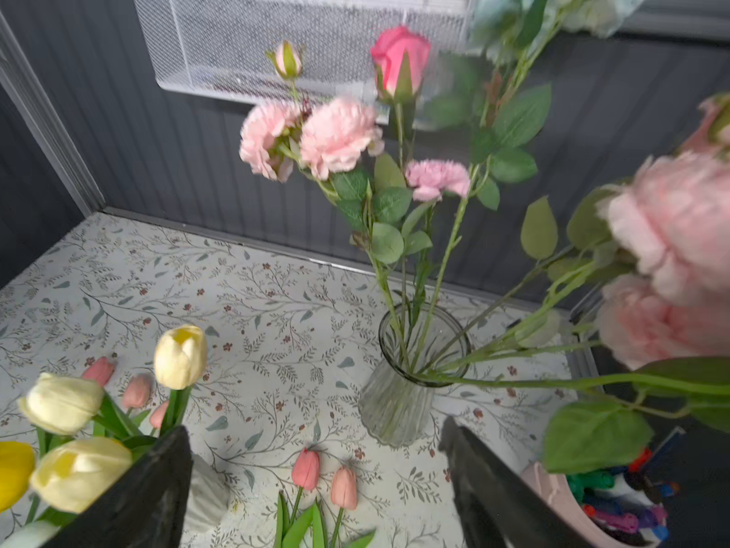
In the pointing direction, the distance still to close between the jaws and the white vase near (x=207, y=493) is 154 millimetres.
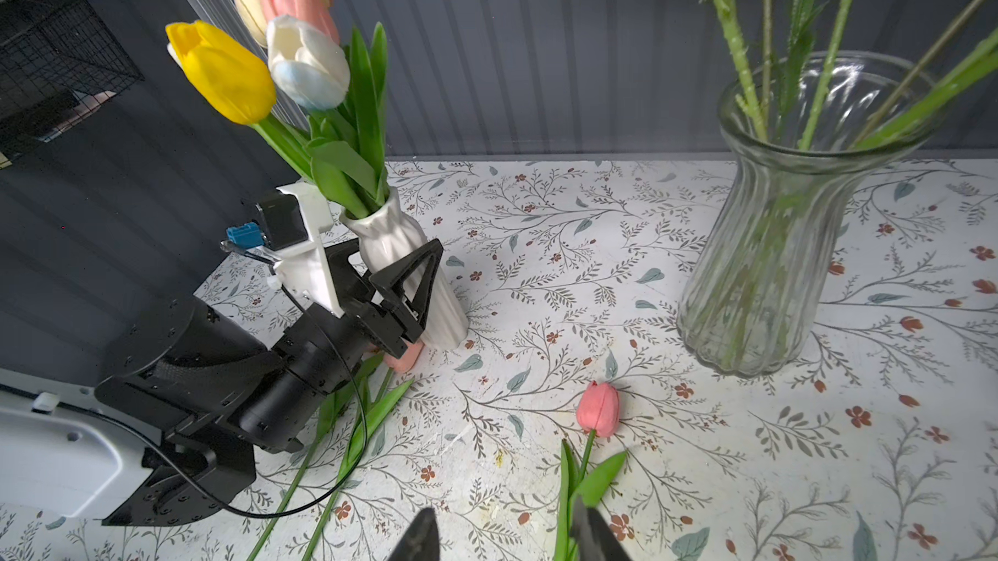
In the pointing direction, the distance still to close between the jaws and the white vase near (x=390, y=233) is 255 millimetres.
